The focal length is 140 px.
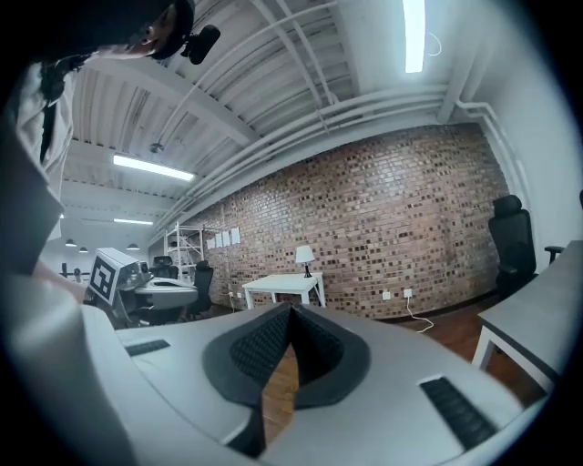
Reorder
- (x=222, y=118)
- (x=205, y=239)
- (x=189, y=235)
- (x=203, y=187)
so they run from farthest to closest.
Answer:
(x=189, y=235) > (x=205, y=239) > (x=203, y=187) > (x=222, y=118)

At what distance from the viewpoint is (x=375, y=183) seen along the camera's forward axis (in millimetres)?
1395

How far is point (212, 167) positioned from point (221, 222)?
3.665 feet

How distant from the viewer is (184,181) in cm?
249.9

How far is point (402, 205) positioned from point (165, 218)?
5.570m

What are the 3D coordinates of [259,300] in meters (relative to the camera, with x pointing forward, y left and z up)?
(2.041, 0.502, -1.112)

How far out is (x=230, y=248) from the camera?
2388mm

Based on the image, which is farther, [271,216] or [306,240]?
[271,216]

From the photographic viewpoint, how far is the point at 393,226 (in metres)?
1.299

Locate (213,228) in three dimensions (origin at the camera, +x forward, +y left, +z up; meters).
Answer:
(2.676, 1.620, 0.060)

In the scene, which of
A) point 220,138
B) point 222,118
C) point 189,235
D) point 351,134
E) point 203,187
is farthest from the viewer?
point 189,235

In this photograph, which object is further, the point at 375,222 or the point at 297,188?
the point at 297,188

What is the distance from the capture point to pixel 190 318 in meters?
1.545

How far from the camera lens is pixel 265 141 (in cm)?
154.6

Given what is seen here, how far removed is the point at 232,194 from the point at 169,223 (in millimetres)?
3474

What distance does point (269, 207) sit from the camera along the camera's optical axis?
6.695ft

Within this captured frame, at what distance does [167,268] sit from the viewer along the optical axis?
5.649 ft

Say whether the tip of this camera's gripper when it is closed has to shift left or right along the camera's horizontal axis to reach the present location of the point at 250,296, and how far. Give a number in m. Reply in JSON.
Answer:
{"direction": "left", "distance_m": 0.453}

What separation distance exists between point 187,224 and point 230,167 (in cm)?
234.3

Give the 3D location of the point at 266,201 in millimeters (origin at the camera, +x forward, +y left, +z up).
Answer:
(2070, 370, 466)

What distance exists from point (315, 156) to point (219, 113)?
132.1cm

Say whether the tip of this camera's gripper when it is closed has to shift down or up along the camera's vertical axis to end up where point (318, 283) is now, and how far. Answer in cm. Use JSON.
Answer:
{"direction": "down", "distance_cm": 55.9}

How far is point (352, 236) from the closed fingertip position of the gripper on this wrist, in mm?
1568

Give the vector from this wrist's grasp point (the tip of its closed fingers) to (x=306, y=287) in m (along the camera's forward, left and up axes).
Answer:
(1.053, -0.149, -0.438)

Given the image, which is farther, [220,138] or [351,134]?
[220,138]

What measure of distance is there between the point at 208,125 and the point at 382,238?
261.6 cm

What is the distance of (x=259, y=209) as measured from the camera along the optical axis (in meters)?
2.123
